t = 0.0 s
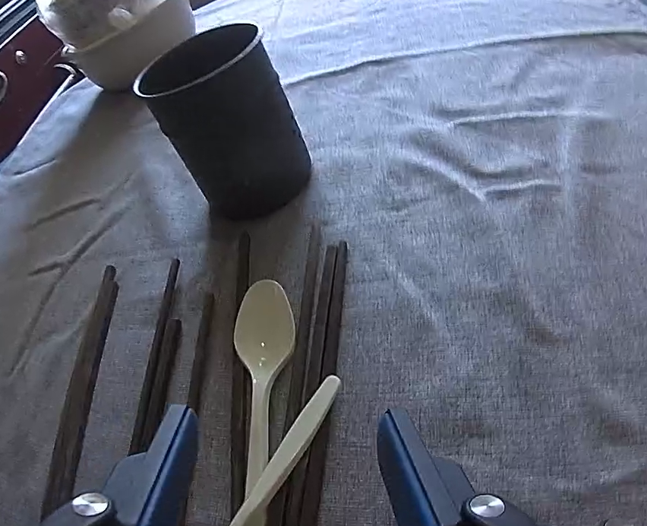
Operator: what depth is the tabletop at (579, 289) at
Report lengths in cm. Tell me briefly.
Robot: Around 20.2 centimeters.
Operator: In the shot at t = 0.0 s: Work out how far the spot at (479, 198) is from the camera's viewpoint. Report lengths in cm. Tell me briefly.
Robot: About 25.3 centimeters.
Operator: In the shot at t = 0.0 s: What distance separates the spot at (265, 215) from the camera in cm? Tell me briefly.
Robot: Maybe 29.3 centimeters.
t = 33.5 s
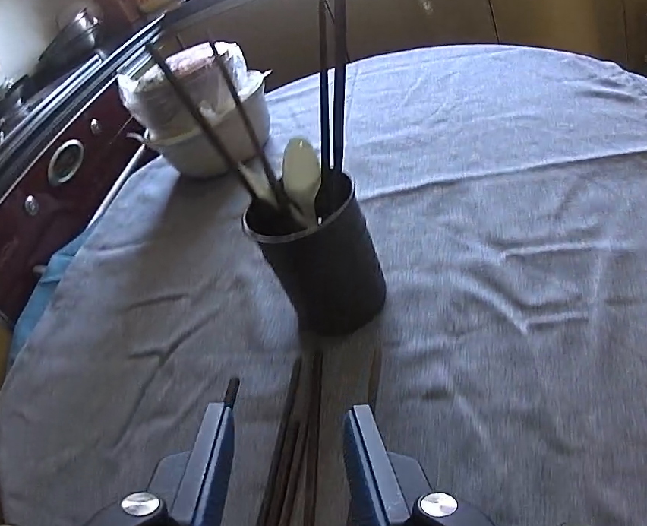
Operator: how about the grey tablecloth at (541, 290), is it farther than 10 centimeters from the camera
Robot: Yep
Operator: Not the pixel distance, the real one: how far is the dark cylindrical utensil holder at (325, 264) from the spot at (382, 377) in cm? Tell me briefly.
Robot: Somewhere around 8.8 centimeters.
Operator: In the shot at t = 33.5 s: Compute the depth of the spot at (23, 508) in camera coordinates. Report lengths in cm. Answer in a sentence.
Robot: I'd estimate 31.9 centimeters.
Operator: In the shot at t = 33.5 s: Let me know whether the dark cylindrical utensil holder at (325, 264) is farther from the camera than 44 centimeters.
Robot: Nope
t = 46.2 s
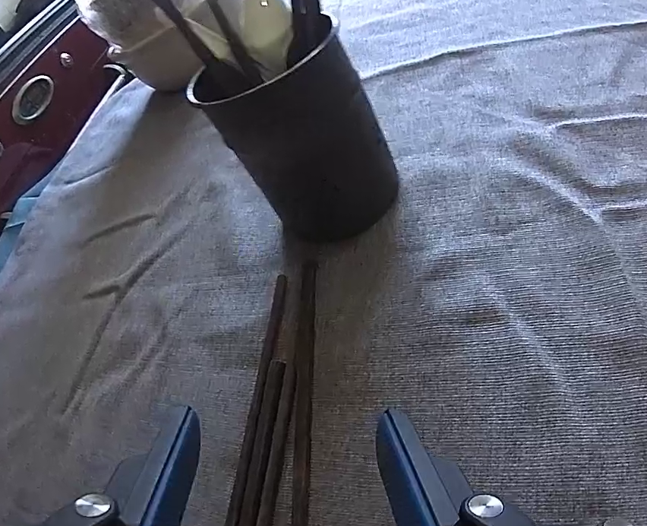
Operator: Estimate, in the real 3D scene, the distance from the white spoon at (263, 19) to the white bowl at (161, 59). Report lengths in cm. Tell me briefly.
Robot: Around 28.6 centimeters.
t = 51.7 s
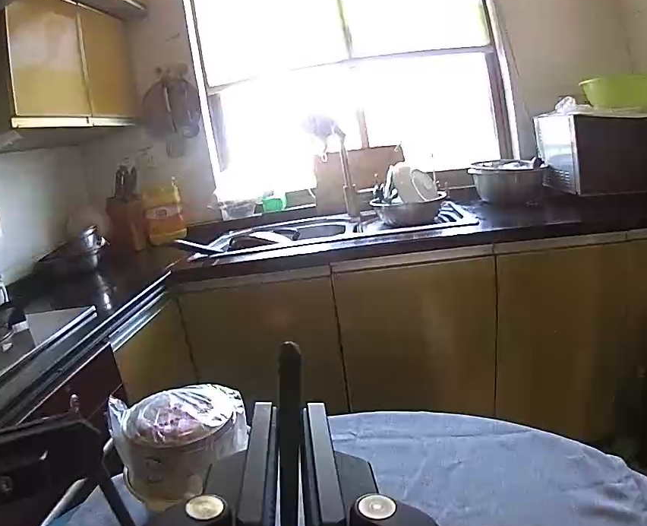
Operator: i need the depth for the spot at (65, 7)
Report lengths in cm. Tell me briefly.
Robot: About 115.1 centimeters from the camera.
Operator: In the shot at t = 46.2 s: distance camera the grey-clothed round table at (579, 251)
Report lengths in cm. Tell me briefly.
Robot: Roughly 19.4 centimeters.
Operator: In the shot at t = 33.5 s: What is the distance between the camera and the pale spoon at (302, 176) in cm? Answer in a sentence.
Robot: That's 33.6 centimeters.
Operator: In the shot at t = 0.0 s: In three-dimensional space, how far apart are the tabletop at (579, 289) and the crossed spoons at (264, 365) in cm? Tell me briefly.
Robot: Estimated: 15.7 centimeters.
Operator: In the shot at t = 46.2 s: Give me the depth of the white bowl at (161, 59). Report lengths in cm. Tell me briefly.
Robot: Somewhere near 45.4 centimeters.
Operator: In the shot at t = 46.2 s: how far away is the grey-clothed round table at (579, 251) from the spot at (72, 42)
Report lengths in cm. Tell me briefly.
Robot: ~85.6 centimeters
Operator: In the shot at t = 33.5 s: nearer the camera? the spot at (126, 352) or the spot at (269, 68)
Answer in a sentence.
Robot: It looks like the spot at (126, 352) is nearer.
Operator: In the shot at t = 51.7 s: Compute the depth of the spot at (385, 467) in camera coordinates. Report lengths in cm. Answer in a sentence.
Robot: The depth is 60.2 centimeters.
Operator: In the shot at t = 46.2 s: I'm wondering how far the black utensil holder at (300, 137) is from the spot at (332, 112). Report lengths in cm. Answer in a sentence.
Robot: I get 1.9 centimeters.
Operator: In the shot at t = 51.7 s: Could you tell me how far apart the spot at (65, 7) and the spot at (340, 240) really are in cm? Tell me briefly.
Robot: 114.1 centimeters or so.
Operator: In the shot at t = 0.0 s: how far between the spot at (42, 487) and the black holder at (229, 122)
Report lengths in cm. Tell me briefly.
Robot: Straight line: 23.6 centimeters.
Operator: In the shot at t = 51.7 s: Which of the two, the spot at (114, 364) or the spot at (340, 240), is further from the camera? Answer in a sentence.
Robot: That's the spot at (340, 240).
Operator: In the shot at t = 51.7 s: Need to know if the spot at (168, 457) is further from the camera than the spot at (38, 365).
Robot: Nope
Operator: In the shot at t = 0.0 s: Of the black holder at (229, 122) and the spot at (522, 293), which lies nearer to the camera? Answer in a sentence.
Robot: That's the spot at (522, 293).
